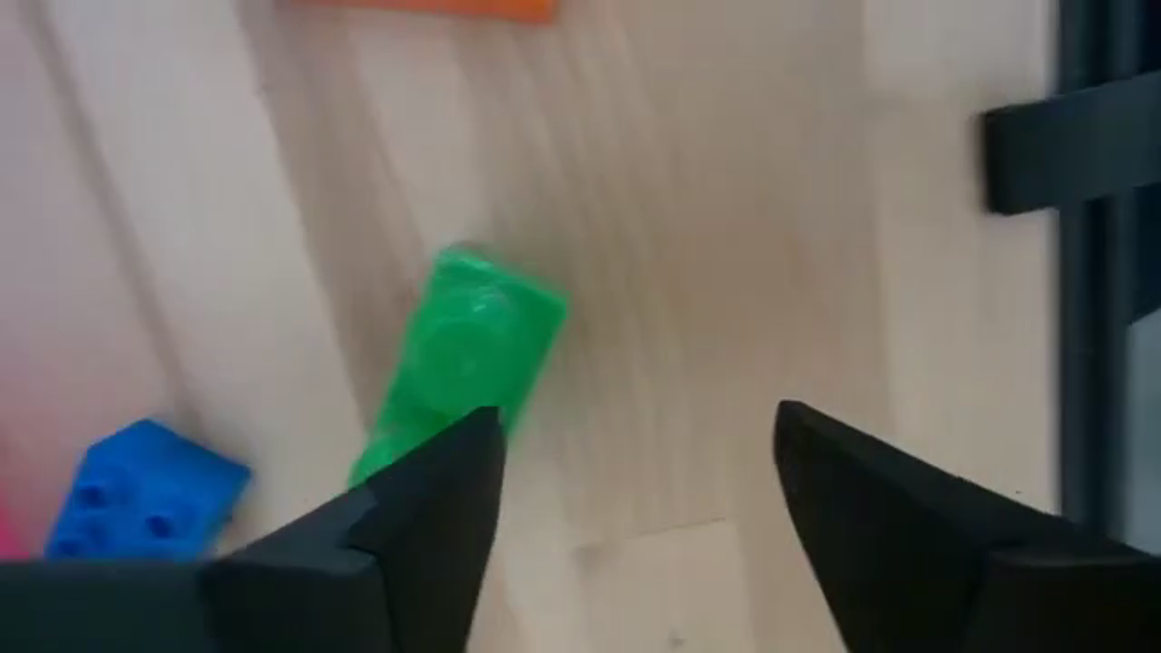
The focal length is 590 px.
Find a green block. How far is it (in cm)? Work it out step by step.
Position in the image: (485, 323)
Opposite edges: (402, 363), (519, 412)
Size in the image = sqrt((519 - 402)^2 + (412 - 363)^2) = 127 px
Real size: about 2.7 cm
Distance from the camera = focal length * real size / size in the image = 590 * 2.7 / 127 = 12.5 cm
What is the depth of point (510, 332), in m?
0.12
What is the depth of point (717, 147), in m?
0.14
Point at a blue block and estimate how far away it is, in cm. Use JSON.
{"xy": [155, 492], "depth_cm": 13.9}
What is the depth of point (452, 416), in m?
0.12
